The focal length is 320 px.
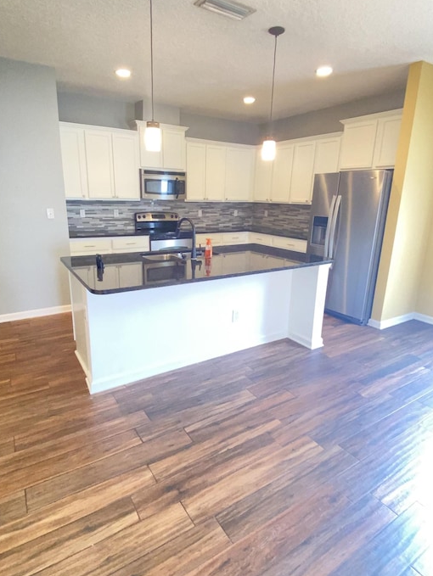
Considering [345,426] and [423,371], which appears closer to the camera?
[345,426]

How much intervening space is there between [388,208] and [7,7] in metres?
3.85

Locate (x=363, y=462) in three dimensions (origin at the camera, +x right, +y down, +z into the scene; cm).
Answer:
(85, 102, 195)

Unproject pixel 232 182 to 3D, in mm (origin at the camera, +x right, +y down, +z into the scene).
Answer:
(274, -1917, 5873)

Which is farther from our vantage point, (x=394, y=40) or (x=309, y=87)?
(x=309, y=87)

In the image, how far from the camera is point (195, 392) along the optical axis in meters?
2.52

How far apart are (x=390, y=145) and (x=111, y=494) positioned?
4.17m

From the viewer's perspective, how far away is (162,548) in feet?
4.69

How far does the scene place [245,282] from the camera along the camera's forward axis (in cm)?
308

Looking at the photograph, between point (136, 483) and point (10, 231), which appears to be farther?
point (10, 231)

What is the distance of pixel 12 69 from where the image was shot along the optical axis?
3184 millimetres

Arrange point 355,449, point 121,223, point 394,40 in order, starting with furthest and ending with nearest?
point 121,223 > point 394,40 > point 355,449

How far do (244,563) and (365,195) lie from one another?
3568 mm

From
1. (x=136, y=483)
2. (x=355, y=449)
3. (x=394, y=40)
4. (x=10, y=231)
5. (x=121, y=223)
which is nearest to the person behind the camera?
(x=136, y=483)

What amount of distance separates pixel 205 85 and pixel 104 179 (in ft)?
5.97

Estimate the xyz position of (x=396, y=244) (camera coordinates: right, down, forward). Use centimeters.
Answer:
(201, -49, 370)

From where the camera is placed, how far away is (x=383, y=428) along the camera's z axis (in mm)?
2248

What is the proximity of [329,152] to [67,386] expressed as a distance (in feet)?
14.6

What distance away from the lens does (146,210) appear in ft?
17.0

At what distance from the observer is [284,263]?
112 inches

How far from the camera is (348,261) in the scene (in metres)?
4.01

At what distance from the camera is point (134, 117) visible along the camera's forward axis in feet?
15.6

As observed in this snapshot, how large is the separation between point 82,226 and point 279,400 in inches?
148
